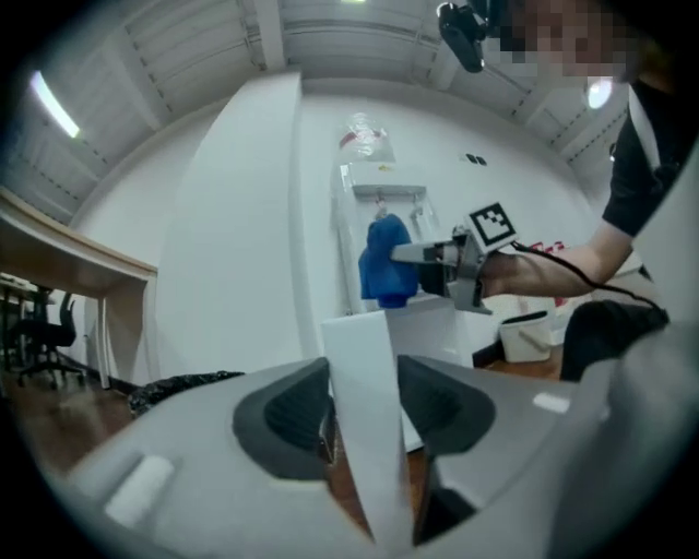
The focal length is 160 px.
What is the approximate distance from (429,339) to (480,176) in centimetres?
129.5

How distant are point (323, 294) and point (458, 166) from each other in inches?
49.69

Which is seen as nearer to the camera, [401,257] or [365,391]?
[365,391]

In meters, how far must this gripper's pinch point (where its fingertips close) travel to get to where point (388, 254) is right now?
0.189

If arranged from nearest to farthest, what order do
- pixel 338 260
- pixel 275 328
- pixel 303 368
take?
pixel 303 368 → pixel 275 328 → pixel 338 260

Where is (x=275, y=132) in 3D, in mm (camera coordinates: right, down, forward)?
(-353, -643, 546)

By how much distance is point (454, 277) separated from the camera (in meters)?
0.225

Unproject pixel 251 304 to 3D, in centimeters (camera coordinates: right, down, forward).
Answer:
(-26.2, 6.7, 37.4)

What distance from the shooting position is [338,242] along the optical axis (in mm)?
696

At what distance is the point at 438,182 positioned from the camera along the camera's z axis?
86.6 cm

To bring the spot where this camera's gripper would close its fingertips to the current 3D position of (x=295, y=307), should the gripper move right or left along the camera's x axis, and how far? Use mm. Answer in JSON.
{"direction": "left", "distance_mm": 157}

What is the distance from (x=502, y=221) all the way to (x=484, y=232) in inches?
1.40

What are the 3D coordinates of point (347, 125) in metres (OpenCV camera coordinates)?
(-0.035, -0.689, 0.585)

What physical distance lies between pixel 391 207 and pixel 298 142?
0.885 m

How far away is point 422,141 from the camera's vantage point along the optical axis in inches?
38.07

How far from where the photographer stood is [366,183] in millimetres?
436

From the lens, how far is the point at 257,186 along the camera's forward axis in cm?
46.4

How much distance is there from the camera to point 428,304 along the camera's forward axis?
1.360 ft

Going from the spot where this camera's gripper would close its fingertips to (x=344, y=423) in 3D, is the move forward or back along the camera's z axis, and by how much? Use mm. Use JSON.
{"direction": "back", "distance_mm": 24}

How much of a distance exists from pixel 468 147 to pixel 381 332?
70.00 inches

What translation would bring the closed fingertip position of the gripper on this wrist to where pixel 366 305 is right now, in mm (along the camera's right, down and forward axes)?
(16, 7, 245)

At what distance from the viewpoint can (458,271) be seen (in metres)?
0.215

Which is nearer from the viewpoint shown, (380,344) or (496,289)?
(380,344)

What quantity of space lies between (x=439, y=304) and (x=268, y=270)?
471 millimetres

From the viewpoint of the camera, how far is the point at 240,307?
0.367 m

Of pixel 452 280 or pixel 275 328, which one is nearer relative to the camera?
pixel 452 280

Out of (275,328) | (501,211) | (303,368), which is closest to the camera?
(303,368)
